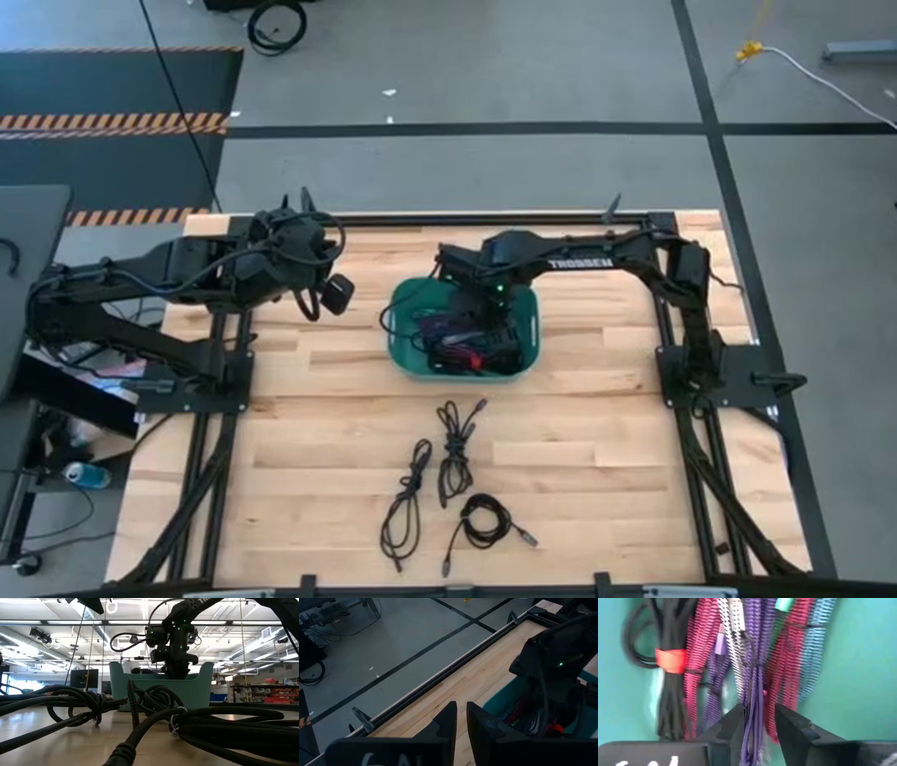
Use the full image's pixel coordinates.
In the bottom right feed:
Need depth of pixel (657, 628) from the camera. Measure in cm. Pixel (657, 628) sits about 11.2 cm away.
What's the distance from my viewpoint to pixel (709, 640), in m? Roughly 0.117 m from the viewpoint.
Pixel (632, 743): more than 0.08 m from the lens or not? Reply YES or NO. NO
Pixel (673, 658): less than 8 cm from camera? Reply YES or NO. NO
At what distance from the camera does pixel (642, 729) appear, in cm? 16.3 cm from the camera.
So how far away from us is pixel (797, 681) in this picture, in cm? The depth is 12.4 cm.
